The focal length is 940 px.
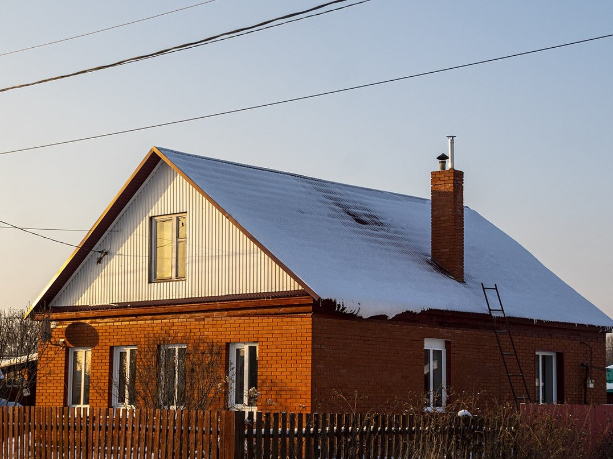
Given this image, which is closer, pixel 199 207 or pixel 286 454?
pixel 286 454

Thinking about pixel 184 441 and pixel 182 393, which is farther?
pixel 182 393

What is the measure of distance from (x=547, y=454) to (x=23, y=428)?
7938mm

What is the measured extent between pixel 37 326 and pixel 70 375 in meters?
1.41

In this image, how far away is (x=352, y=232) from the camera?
21.4 metres

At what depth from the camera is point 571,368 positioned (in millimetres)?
24042

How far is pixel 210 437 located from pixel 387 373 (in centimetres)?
741

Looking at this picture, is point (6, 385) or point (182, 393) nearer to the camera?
point (182, 393)

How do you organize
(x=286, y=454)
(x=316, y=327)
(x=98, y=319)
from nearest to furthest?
(x=286, y=454) → (x=316, y=327) → (x=98, y=319)

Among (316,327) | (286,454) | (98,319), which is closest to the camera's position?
(286,454)

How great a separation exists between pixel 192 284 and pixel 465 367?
6266mm

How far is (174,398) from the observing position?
18.3 meters

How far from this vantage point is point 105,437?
1331 cm

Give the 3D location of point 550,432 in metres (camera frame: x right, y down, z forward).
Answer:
(3.36, 2.80, 12.99)

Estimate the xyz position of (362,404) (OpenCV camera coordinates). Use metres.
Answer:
(1.08, 3.37, 18.14)

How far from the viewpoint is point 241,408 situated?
60.5 feet

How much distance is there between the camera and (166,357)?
19012mm

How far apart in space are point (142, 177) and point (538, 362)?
35.1ft

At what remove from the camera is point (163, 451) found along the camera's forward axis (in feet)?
40.9

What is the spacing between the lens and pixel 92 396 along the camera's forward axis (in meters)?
21.2

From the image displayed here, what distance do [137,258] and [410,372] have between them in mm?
6504

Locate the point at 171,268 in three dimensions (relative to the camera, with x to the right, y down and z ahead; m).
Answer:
(-2.92, 0.85, 20.31)

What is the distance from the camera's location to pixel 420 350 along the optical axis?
1959 centimetres
